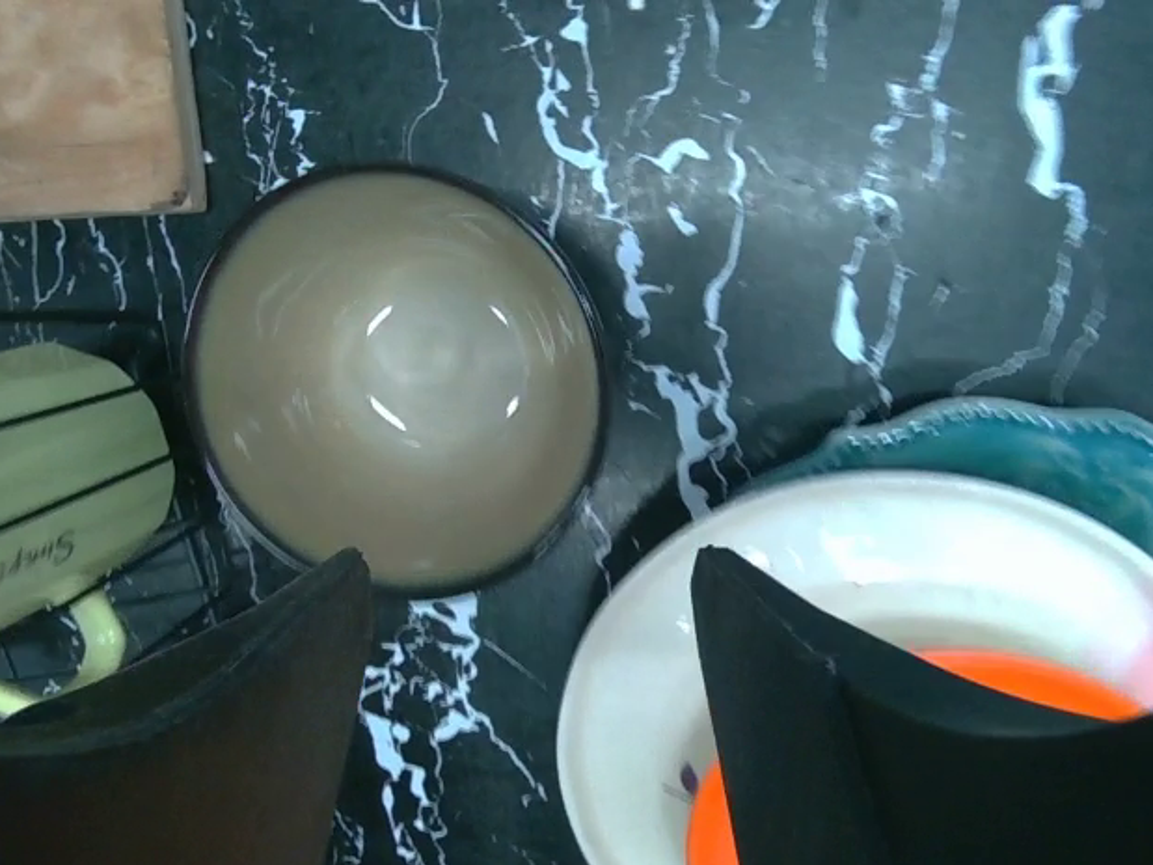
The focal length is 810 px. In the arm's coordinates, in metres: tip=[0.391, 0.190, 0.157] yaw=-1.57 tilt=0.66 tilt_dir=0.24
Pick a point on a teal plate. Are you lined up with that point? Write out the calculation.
Teal plate: at (1092, 457)
Where the gripper would land if it went straight down: (584, 462)
Offset right in the image ≈ 0.147 m
Offset up in the image ≈ -0.003 m
Image right, in the arm's axes = (cos(yaw), sin(yaw)) = (cos(-1.57), sin(-1.57)) = (0.001, -1.000)
Image up, in the arm's axes = (-sin(yaw), cos(yaw)) = (1.000, 0.001)
Move = offset right × image right + offset up × image up = 0.147 × (0.001, -1.000) + (-0.003) × (1.000, 0.001) = (-0.003, -0.147) m
New position = tip + move = (0.391, 0.190) + (-0.003, -0.147) = (0.388, 0.043) m
Distance to move = √((-0.003)² + (-0.147)²) = 0.147 m
Lined up (within 0.02 m)? 0.147 ≥ 0.02, so no
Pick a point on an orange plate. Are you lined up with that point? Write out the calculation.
Orange plate: at (1016, 672)
Where the gripper would land if it went straight down: (584, 462)
Offset right in the image ≈ 0.118 m
Offset up in the image ≈ -0.056 m
Image right, in the arm's axes = (cos(yaw), sin(yaw)) = (cos(-1.57), sin(-1.57)) = (0.001, -1.000)
Image up, in the arm's axes = (-sin(yaw), cos(yaw)) = (1.000, 0.001)
Move = offset right × image right + offset up × image up = 0.118 × (0.001, -1.000) + (-0.056) × (1.000, 0.001) = (-0.056, -0.118) m
New position = tip + move = (0.391, 0.190) + (-0.056, -0.118) = (0.335, 0.072) m
Distance to move = √((-0.056)² + (-0.118)²) = 0.131 m
Lined up (within 0.02 m)? 0.131 ≥ 0.02, so no
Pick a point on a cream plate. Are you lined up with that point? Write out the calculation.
Cream plate: at (939, 558)
Where the gripper would land if it went straight down: (584, 462)
Offset right in the image ≈ 0.102 m
Offset up in the image ≈ -0.031 m
Image right, in the arm's axes = (cos(yaw), sin(yaw)) = (cos(-1.57), sin(-1.57)) = (0.001, -1.000)
Image up, in the arm's axes = (-sin(yaw), cos(yaw)) = (1.000, 0.001)
Move = offset right × image right + offset up × image up = 0.102 × (0.001, -1.000) + (-0.031) × (1.000, 0.001) = (-0.031, -0.102) m
New position = tip + move = (0.391, 0.190) + (-0.031, -0.102) = (0.360, 0.088) m
Distance to move = √((-0.031)² + (-0.102)²) = 0.107 m
Lined up (within 0.02 m)? 0.107 ≥ 0.02, so no
